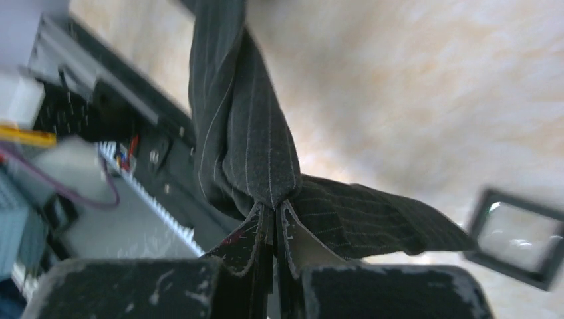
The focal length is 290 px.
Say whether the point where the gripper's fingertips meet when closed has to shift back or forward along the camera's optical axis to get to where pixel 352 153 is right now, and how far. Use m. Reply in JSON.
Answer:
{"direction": "forward", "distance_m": 0.179}

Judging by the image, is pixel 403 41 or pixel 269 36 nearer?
pixel 403 41

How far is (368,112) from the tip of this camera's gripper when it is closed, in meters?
0.21

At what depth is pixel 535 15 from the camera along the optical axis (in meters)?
0.25

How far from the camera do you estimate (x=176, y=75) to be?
1.404 ft

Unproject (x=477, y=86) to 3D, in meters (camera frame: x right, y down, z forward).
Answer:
(0.186, -0.072, 0.271)

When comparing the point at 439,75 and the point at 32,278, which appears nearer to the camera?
the point at 439,75

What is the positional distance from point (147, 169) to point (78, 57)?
0.839 feet

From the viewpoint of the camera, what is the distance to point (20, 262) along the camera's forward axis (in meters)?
0.66

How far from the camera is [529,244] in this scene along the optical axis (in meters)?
0.27

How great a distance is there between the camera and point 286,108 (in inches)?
14.06

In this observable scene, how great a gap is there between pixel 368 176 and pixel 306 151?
78 millimetres

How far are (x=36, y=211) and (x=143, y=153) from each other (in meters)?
0.34

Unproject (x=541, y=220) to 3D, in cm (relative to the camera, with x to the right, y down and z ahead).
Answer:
(23.7, 5.4, 26.0)

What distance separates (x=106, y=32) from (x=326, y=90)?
40.5 centimetres

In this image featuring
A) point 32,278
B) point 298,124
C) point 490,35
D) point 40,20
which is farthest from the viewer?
point 32,278

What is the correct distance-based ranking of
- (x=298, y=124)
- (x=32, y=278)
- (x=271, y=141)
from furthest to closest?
1. (x=32, y=278)
2. (x=298, y=124)
3. (x=271, y=141)

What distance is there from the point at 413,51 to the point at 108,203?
53.7 centimetres

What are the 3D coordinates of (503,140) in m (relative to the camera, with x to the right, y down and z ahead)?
(0.207, -0.020, 0.267)

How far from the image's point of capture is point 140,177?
1.552 feet

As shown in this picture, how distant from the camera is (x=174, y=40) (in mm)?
423

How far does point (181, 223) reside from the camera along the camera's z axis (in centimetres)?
44.3

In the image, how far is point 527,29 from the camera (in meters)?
0.25

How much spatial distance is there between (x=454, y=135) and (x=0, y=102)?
47.4cm

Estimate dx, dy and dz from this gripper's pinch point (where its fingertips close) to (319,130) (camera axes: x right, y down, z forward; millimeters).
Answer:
(48, -57, 193)

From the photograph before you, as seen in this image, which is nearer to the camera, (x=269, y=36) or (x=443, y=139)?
(x=443, y=139)

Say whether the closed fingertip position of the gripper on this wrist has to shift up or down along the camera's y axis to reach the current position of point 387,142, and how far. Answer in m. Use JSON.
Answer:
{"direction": "up", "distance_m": 0.041}
